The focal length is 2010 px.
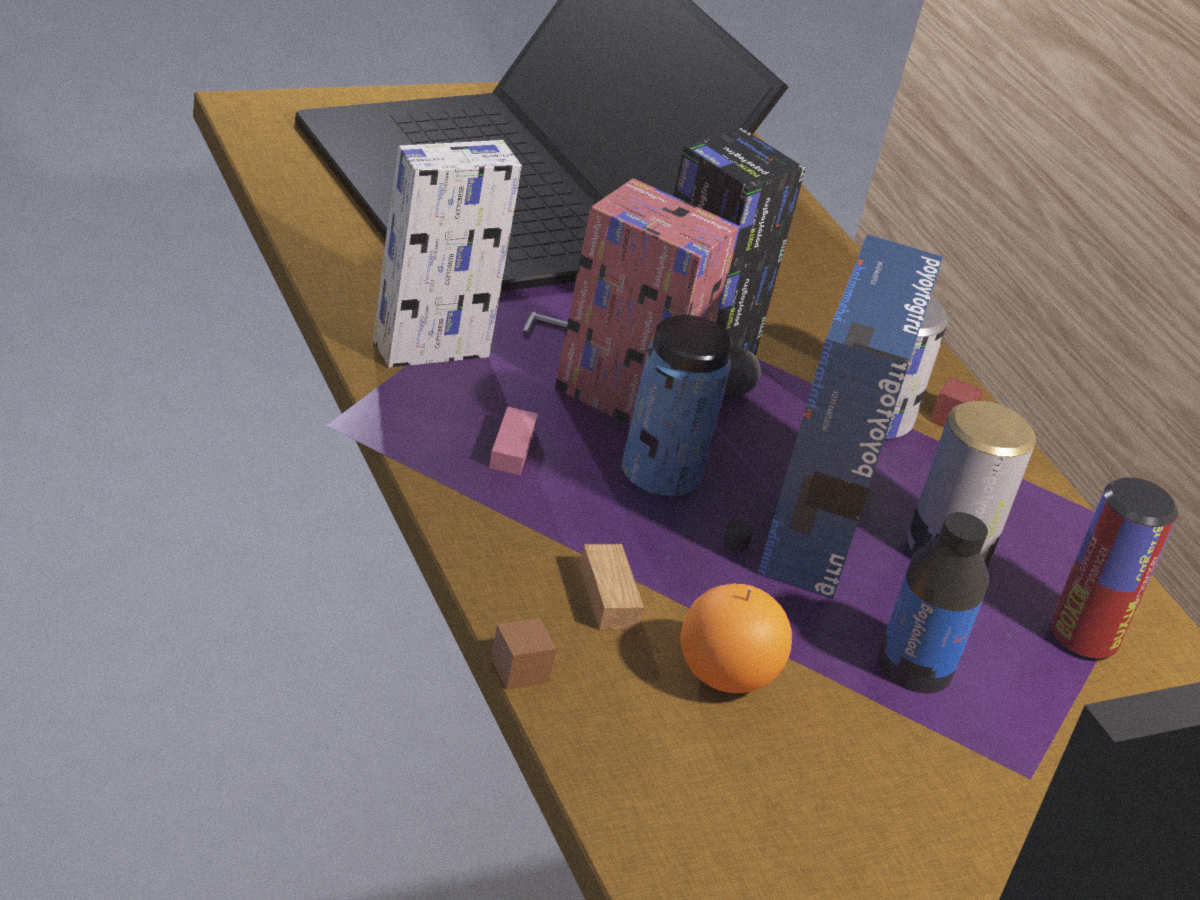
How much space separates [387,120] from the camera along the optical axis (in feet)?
6.265

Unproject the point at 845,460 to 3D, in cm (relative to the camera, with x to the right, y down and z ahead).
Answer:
(17.1, 0.7, 140.2)

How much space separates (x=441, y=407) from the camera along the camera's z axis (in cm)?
157.5

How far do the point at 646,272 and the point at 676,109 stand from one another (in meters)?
0.339

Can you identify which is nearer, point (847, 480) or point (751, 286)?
point (847, 480)

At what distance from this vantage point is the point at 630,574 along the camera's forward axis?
1.419m

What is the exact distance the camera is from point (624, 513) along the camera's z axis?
1508 millimetres

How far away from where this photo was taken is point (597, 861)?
1228mm

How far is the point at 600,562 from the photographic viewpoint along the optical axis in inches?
56.06

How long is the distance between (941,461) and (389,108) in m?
0.724

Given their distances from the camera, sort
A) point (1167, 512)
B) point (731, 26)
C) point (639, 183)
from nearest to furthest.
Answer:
1. point (1167, 512)
2. point (639, 183)
3. point (731, 26)

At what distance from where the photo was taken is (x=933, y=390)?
1.721 m

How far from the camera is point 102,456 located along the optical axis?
9.080 feet

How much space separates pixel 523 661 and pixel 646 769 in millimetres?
108

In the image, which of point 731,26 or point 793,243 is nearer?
point 793,243

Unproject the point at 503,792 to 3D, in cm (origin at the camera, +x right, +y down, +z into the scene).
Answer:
(-11.5, 40.9, 239.7)

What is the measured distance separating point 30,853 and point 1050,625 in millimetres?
1238

